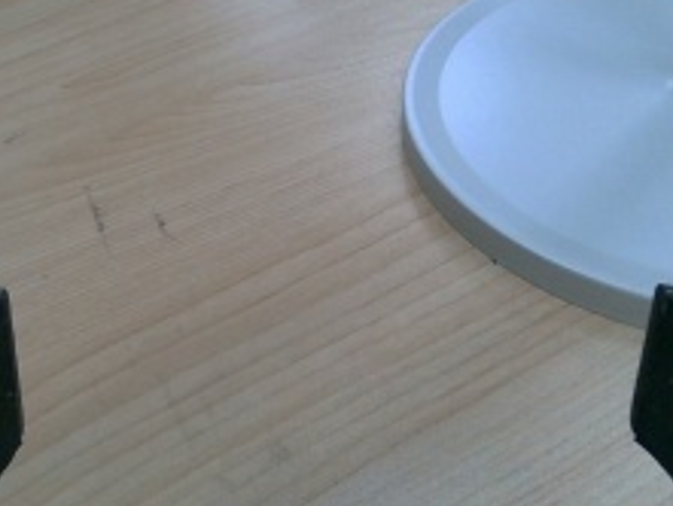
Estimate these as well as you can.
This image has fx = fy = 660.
From where the picture was taken, point (114, 434) is about 18.0cm away.
Looking through the camera, point (47, 467) is about 17.4cm away.
The camera's distance to point (482, 217) comes out to 21.3cm.
Relative to the camera, point (53, 406) sits at a depth of 18.7cm.
From the look of it, point (412, 288) is 21.0cm from the camera.
A straight line from point (482, 217) to point (47, 467) would be 14.9cm long.
From the lens, point (169, 242) is about 23.1cm away.
The depth of point (193, 187) is 24.9cm.
